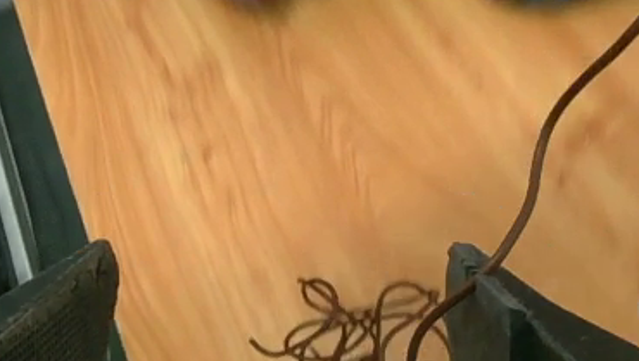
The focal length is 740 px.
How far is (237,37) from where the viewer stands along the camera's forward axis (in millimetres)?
493

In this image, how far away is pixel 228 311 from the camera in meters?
0.41

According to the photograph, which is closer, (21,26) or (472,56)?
(472,56)

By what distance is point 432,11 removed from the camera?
470 millimetres

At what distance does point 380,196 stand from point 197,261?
11.2 cm

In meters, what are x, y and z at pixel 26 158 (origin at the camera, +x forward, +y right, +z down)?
(0.505, -0.200, -0.015)

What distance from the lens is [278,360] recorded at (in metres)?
0.40

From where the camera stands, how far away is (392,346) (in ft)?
1.26

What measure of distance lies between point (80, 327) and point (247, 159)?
0.33m

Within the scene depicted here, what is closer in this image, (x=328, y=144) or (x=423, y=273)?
(x=423, y=273)

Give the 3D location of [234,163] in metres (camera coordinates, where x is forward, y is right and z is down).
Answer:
(0.452, -0.052, -0.011)

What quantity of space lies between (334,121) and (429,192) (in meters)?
0.07

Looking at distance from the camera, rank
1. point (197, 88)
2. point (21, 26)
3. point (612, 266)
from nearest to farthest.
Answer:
point (612, 266), point (197, 88), point (21, 26)

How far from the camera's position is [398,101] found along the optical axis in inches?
17.61

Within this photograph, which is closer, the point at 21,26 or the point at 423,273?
the point at 423,273

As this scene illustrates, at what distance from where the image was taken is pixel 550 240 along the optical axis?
1.287ft

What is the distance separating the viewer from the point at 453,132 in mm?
431

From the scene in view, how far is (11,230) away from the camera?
1.528 feet

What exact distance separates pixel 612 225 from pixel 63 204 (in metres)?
0.33

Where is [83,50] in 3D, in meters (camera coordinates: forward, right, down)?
(0.516, -0.165, -0.091)

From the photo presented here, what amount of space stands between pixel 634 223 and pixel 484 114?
10.2cm

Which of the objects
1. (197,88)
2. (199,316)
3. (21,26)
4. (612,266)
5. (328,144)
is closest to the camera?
(612,266)

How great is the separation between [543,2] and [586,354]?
1.297 ft
